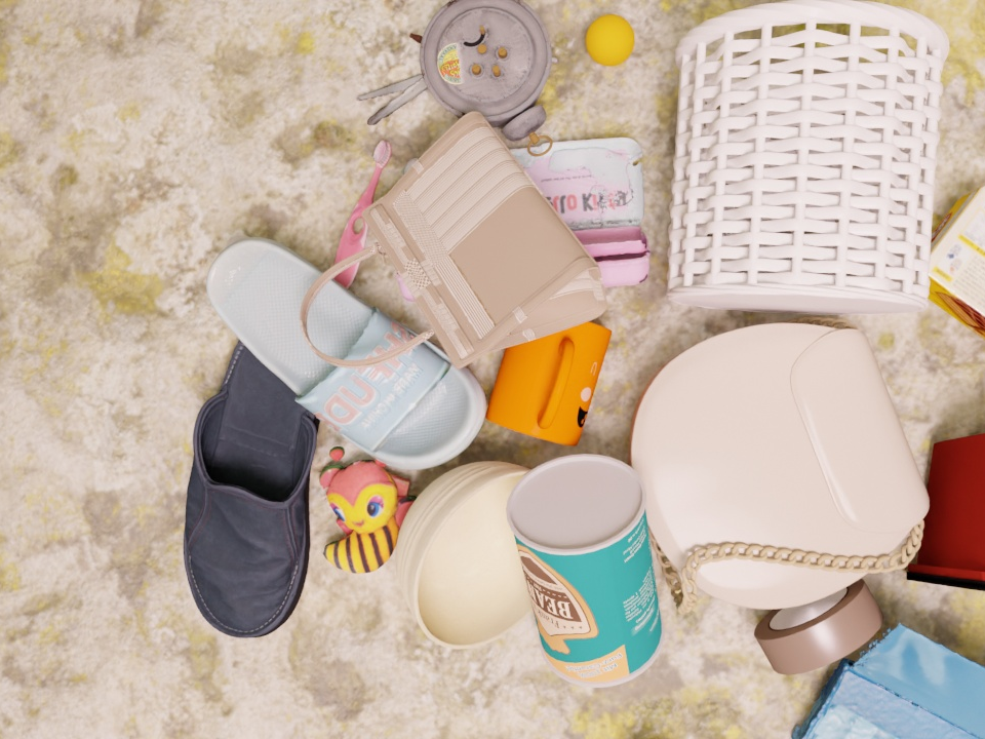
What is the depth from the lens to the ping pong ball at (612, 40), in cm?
76.6
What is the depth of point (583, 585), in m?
0.651
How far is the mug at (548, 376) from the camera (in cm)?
73.2
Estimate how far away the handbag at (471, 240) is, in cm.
68.0
